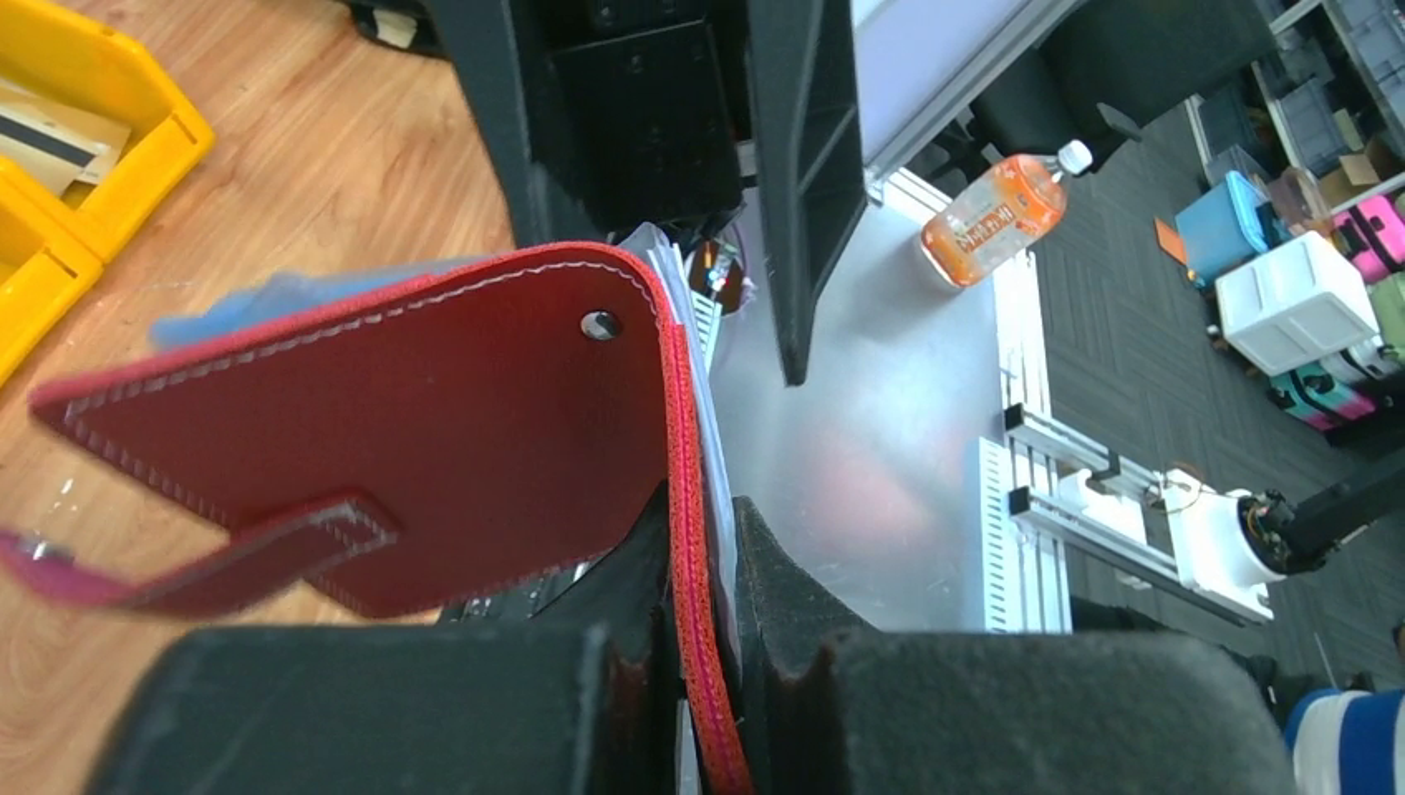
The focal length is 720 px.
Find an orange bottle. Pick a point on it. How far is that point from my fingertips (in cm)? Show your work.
Where the fingertips would meet: pixel (711, 494), depth ≈ 14.9 cm
Orange bottle: pixel (1003, 214), depth ≈ 79.1 cm
Forward = object depth − fingertip depth = 79.1 − 14.9 = 64.2 cm
Right of the fingertips ≈ 32.1 cm
Down from the fingertips ≈ -23.0 cm
Straight-line distance = √(forward² + right² + down²) = √(64.2² + 32.1² + (-23.0)²) = 75.4 cm
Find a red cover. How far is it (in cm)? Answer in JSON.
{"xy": [534, 431], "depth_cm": 14.6}
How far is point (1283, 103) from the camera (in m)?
4.048
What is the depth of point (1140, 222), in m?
3.457
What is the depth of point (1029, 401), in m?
0.876
